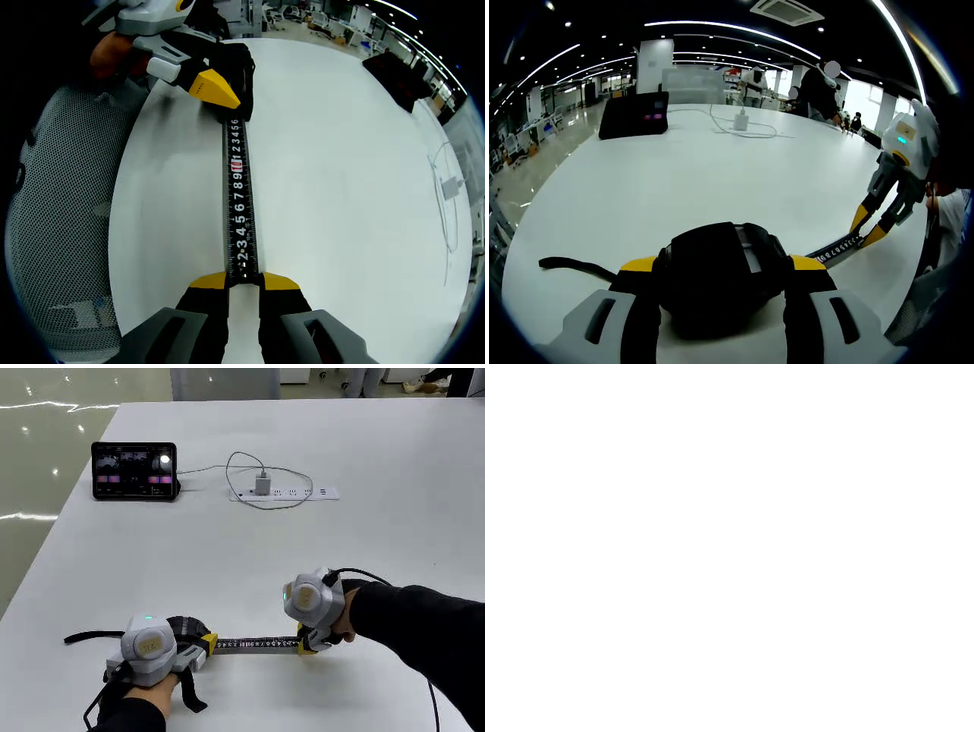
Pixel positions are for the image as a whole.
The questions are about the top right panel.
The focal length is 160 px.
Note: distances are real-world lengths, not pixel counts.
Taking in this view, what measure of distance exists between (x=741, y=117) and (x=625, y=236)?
447 millimetres

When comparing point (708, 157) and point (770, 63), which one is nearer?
point (708, 157)

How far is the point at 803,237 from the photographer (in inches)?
7.34

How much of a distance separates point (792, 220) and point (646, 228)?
19.3 cm

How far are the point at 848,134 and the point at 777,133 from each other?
39.17 inches

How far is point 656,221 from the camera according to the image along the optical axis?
18.3 cm

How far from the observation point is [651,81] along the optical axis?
12.253 feet

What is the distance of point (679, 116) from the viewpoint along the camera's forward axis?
62.1 centimetres

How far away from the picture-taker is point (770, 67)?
5028mm

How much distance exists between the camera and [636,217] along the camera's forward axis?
7.10 inches

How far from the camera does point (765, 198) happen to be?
0.797ft

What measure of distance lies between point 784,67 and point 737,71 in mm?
1895

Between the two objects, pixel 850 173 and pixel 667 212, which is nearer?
pixel 667 212

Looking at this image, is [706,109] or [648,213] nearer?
[648,213]

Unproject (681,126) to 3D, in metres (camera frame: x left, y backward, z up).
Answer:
(0.153, -0.501, 0.195)

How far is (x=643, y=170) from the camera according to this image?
0.871ft

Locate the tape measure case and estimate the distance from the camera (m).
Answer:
(717, 296), 0.064 m

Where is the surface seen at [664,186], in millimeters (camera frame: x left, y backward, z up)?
(98, -240, -3)
